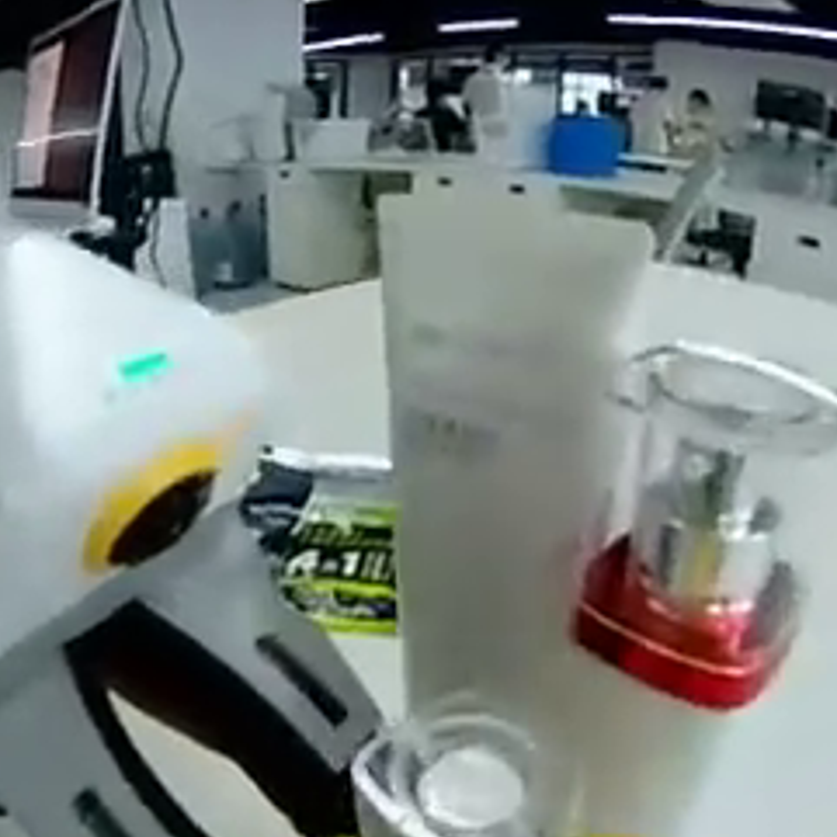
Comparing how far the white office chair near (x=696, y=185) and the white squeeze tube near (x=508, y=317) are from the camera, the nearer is the white squeeze tube.
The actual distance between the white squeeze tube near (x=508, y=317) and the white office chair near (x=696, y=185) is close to 225.5cm.
